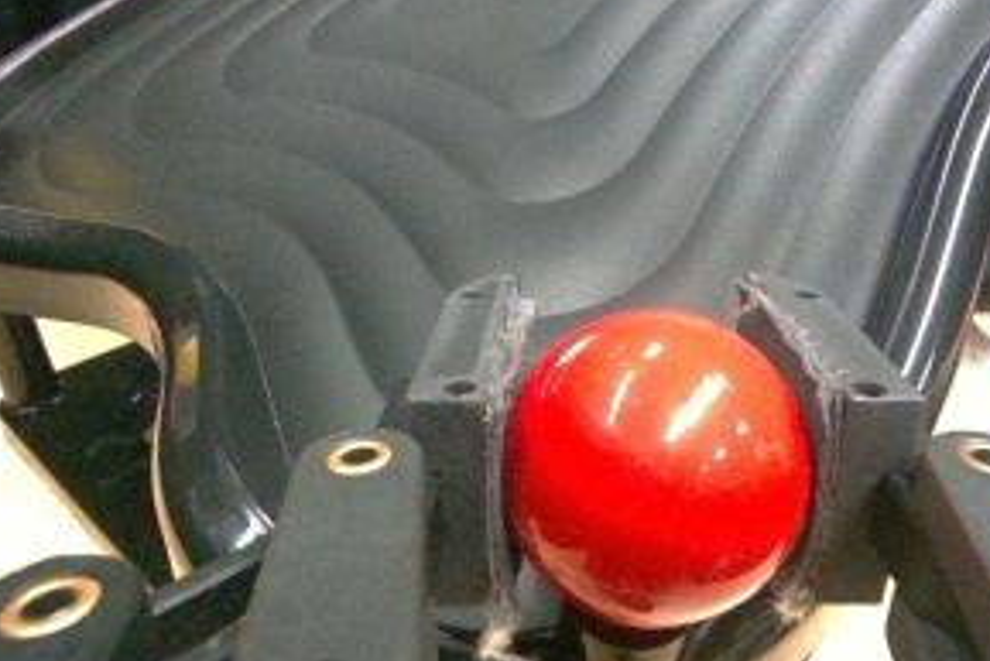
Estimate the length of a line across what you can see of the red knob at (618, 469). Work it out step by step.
True size ≈ 3.2 cm
Edges: (508, 469), (810, 469)
Apparent size = 810 - 508 = 302 px
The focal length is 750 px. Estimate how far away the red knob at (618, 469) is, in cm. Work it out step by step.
Distance = focal length * true size / apparent size = 750 * 3.2 / 302 = 7.9 cm
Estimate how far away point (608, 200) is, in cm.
18.2
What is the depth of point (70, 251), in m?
0.166
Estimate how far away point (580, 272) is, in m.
0.171
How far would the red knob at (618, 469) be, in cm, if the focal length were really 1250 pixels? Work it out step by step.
Distance = focal length * true size / apparent size = 1250 * 3.2 / 302 = 13.2 cm
